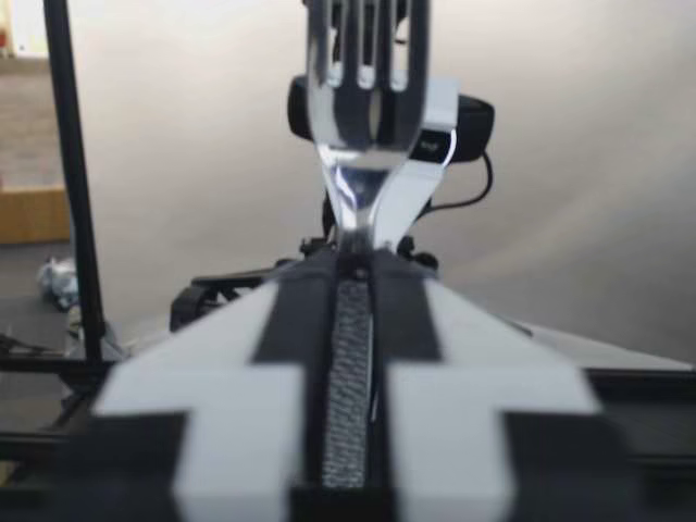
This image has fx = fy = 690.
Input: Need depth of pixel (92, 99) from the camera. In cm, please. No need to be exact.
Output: 75 centimetres
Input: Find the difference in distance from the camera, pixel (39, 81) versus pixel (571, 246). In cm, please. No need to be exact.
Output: 240 centimetres
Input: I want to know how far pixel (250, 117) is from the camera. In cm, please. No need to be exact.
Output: 80 centimetres
